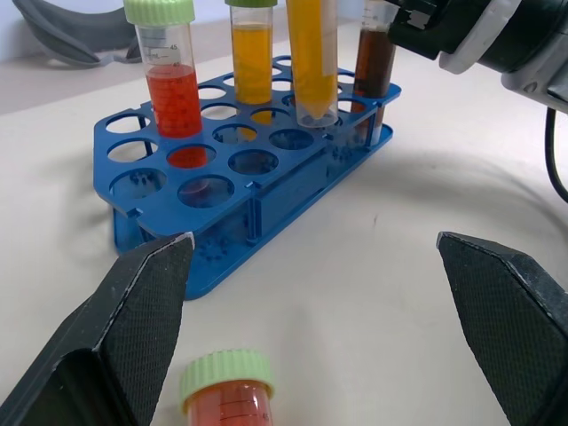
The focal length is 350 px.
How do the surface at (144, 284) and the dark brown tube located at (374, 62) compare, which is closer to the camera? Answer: The surface at (144, 284).
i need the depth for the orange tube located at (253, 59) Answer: 0.243m.
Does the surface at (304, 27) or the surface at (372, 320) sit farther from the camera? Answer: The surface at (304, 27).
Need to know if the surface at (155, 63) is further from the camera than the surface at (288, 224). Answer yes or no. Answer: No.
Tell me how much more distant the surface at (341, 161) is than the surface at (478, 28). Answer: 0.100m.
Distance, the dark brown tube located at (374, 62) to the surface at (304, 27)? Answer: 0.081m.
